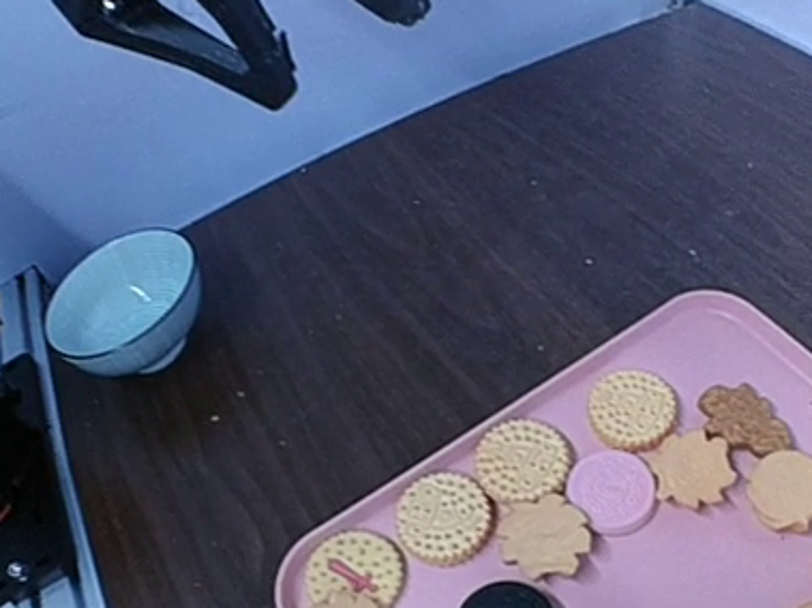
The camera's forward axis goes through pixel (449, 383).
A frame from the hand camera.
Query: From the gripper camera's point of view, where exactly is the pale pink round cookie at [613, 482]? Please answer with x, y, z in inches using the axes x right, y down, z forward.
Result: (3.2, 1.9, 13.7)
